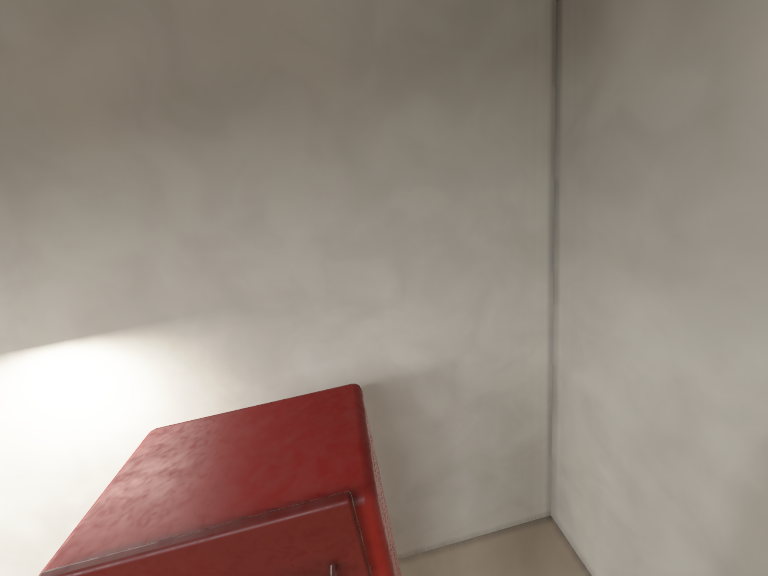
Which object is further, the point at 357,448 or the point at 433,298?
the point at 433,298

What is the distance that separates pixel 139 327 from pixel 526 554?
238.3 centimetres

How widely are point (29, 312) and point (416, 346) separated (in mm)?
1572

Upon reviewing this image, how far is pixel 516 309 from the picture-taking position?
5.050 ft

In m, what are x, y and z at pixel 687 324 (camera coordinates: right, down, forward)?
(0.915, 0.110, 0.942)

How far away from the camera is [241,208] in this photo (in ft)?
4.000

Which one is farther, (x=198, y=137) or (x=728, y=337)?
(x=198, y=137)

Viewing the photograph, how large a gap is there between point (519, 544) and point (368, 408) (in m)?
1.342

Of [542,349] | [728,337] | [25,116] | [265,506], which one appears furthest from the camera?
[542,349]

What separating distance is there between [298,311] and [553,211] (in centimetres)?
123.5

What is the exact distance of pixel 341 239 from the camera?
1.312 metres

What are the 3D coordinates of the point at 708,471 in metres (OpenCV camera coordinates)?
(1.004, 0.568, 0.966)

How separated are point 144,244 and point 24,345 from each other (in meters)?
0.643

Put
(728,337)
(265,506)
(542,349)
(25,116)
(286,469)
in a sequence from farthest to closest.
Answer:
(542,349)
(25,116)
(728,337)
(286,469)
(265,506)

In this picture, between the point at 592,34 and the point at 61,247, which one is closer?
the point at 592,34

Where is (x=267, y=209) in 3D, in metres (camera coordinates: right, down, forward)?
(-0.461, -0.310, 1.235)

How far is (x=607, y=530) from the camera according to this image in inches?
58.79

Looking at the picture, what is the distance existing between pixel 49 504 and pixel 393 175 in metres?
2.175

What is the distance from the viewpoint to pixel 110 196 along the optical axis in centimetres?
114.1

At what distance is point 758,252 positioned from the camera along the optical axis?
0.747 metres

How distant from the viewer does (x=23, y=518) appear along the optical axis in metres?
1.454

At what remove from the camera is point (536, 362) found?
1.650m

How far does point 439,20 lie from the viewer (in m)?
1.141
